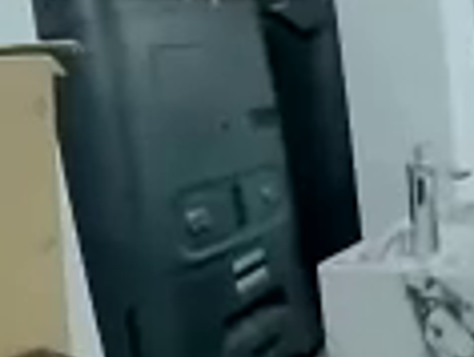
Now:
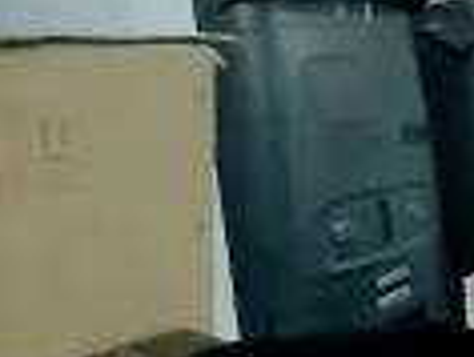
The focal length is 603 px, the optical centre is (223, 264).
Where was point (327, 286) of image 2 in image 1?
[184, 275]
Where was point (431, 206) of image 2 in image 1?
[283, 188]
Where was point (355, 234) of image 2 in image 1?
[209, 221]
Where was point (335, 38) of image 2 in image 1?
[181, 24]
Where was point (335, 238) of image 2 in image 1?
[189, 227]
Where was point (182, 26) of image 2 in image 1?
[18, 25]
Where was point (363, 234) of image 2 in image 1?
[217, 221]
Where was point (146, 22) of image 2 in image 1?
out of view
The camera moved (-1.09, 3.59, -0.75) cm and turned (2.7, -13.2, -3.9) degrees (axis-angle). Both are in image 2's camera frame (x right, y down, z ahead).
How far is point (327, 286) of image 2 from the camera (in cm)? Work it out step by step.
Same point in image 1: (184, 275)
Lens distortion: small
With the camera's turn undone = (184, 275) rotated by (-2.7, 13.2, 3.9) degrees = (322, 306)
Parallax in y = 306 - 286 = 20 px
Pixels from centre = 306 - 264 = 42 px
Depth = (focal length · move down - pixels from centre · move ahead) / parallax = (603 · 3.59 - 42 · (-0.75)) / 20 = (2164.77 - (-31.5)) / 20 = 2196.27 / 20 = 109.8 cm
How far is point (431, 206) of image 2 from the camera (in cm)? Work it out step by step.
Same point in image 1: (283, 188)
Lens distortion: too large to triangulate
Estimated depth ≈ 123.9 cm
